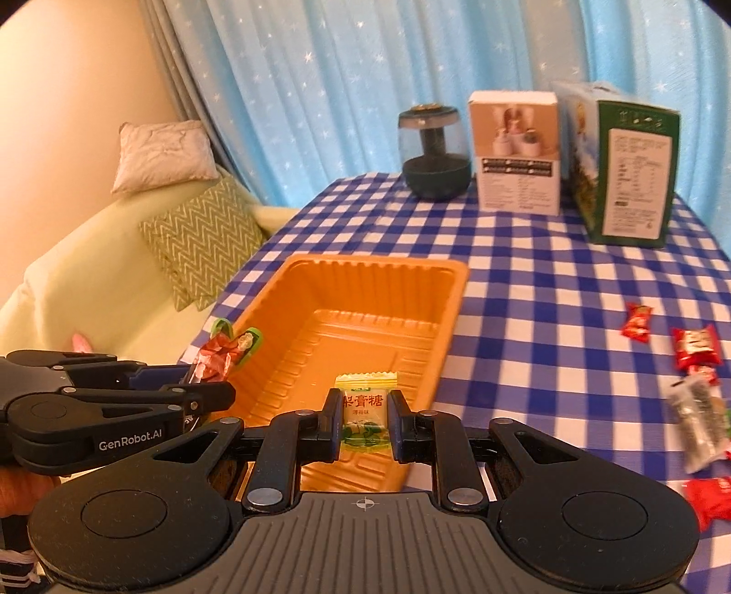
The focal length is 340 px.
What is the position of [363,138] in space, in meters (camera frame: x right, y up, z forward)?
(-0.005, 0.526, 0.918)

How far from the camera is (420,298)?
35.1 cm

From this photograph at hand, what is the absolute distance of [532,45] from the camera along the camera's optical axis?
0.43m

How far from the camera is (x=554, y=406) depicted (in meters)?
0.25

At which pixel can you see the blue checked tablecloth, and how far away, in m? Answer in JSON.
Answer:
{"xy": [526, 283], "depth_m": 0.366}

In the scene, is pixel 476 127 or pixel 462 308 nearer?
pixel 462 308

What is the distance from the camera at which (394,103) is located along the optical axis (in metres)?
0.77

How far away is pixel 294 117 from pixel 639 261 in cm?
107.8

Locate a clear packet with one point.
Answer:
(701, 418)

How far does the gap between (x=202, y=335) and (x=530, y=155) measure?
53.2cm

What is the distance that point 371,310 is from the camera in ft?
1.27

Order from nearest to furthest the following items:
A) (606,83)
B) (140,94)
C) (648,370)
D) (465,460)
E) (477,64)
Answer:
1. (465,460)
2. (648,370)
3. (606,83)
4. (477,64)
5. (140,94)

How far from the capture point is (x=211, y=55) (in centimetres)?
92.4

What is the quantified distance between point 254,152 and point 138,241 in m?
0.58

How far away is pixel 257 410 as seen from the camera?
32.8cm

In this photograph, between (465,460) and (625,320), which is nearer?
(465,460)

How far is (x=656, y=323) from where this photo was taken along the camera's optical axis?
0.889ft

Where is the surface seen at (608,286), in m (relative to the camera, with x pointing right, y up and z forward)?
(0.286, 0.035, 0.327)

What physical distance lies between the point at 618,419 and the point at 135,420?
33.3cm

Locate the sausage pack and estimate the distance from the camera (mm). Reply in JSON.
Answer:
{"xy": [224, 350], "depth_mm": 218}
